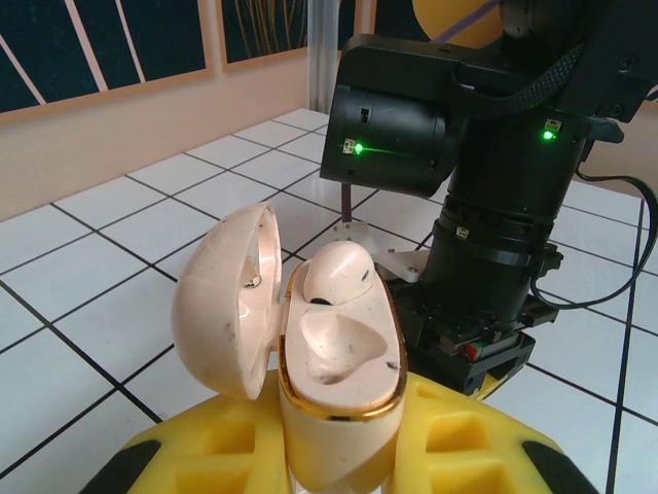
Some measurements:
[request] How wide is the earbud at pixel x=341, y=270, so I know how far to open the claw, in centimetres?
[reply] around 1.4 centimetres
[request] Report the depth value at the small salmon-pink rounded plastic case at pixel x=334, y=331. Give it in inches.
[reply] around 3.1 inches
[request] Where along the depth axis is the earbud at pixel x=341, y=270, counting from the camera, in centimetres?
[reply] around 8.4 centimetres
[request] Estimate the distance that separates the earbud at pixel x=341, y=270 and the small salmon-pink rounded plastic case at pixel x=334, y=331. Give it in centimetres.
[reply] around 1.3 centimetres
